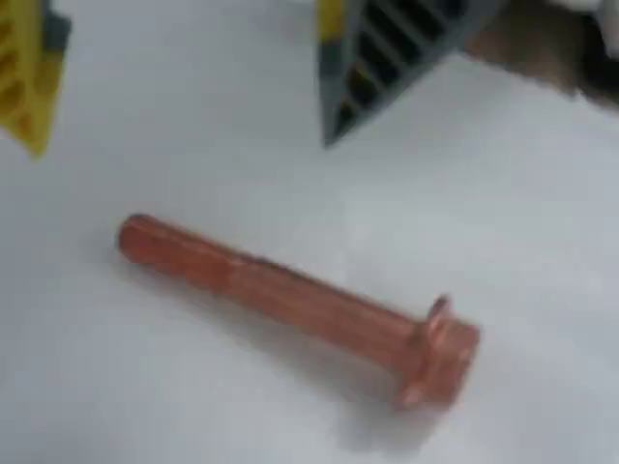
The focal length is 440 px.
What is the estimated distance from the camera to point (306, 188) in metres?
0.190

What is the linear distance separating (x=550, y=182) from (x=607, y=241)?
0.138 feet

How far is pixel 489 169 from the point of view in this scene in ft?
0.596

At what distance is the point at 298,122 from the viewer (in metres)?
0.178

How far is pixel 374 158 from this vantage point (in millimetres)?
182

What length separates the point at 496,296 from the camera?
21.1 cm

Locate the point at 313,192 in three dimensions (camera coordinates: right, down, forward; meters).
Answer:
(0.002, -0.018, 0.191)

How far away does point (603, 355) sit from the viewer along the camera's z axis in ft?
0.723

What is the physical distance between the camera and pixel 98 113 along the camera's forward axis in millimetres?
182

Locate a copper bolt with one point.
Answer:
[291,301]

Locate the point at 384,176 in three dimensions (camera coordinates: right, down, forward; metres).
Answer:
(0.032, -0.024, 0.186)

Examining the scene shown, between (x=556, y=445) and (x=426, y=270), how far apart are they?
13.6 cm

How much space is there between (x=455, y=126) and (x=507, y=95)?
0.021m

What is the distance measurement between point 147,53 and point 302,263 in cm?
10.9

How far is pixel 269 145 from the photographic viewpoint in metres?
0.183
